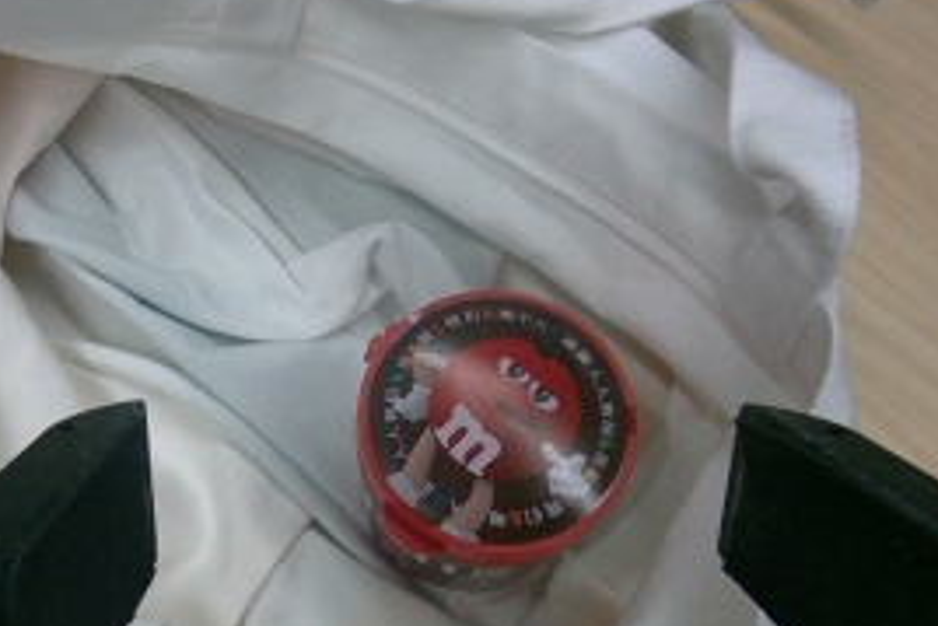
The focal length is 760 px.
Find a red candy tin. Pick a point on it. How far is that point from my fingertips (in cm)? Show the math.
Where the fingertips would meet: pixel (429, 452), depth: about 11.2 cm
Red candy tin: pixel (498, 421), depth: about 16.9 cm
Forward = object depth - fingertip depth = 16.9 - 11.2 = 5.7 cm
Right of the fingertips: about 2.0 cm
Down from the fingertips: about -0.3 cm
Straight-line distance = sqrt(forward^2 + right^2 + down^2) = sqrt(5.7^2 + 2.0^2 + (-0.3)^2) = 6.0 cm
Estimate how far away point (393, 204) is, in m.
0.27
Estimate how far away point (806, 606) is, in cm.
8.4
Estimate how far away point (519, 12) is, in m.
0.20
